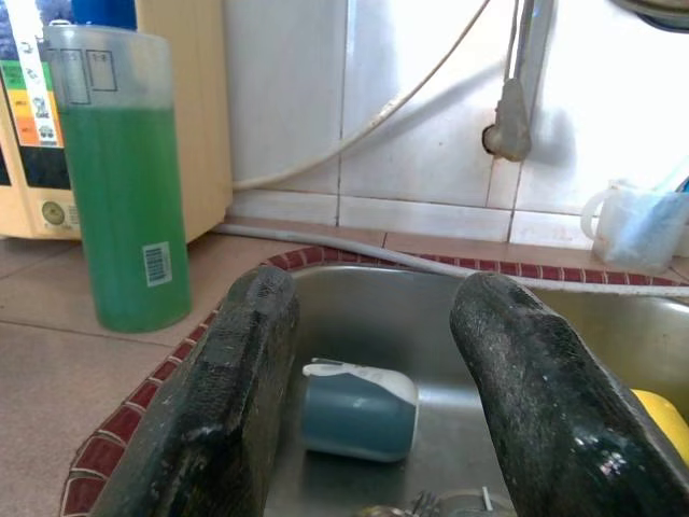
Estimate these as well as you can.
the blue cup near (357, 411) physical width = 0.09m
